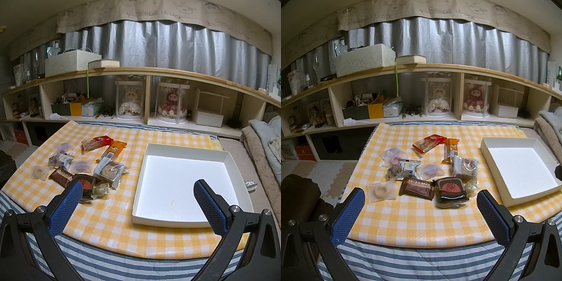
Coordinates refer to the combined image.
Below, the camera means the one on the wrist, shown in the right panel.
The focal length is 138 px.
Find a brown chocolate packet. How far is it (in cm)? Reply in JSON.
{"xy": [417, 187], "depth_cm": 33.3}
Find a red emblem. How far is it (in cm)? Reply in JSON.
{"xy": [451, 187], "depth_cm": 31.9}
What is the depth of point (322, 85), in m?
0.509
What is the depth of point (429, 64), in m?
0.501
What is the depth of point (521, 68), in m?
0.685
